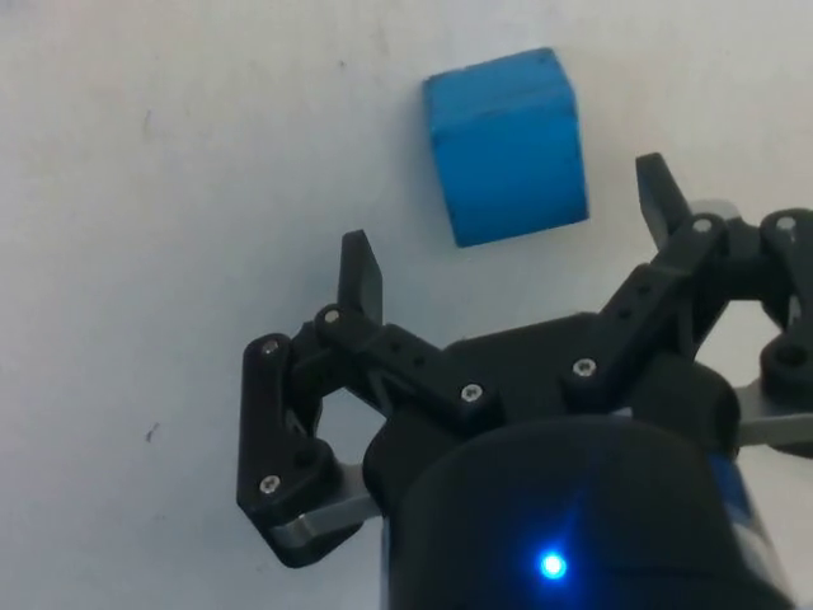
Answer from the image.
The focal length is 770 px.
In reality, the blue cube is 5 cm wide.
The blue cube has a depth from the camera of 26 cm.
